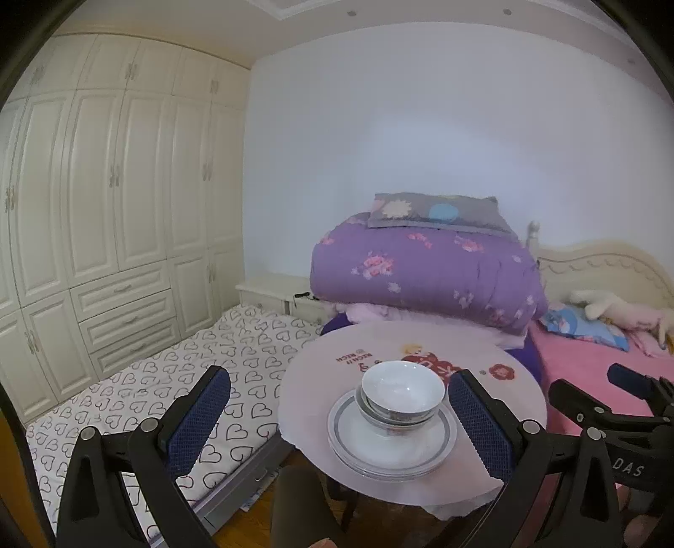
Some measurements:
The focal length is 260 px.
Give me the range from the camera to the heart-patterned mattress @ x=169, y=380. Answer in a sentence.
Judging by eye, the heart-patterned mattress @ x=169, y=380 is 110.5cm from the camera.
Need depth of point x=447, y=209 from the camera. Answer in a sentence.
Relative to the camera, point x=447, y=209 sits at a depth of 109.8cm.
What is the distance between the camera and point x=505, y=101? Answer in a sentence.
In camera coordinates, point x=505, y=101 has a depth of 102.1cm.
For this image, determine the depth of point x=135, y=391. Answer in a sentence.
Looking through the camera, point x=135, y=391 is about 97.2cm away.
